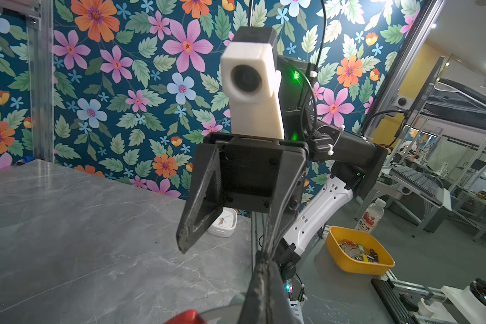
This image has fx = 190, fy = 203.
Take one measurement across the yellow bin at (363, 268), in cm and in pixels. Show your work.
True span ≈ 25.7 cm
Edge pixels: (327, 246), (392, 258)
Span in pixels = √((392 - 327)² + (258 - 246)²) = 66 px
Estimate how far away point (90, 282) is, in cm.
38.4
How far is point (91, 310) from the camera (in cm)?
34.9
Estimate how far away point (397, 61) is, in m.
0.635
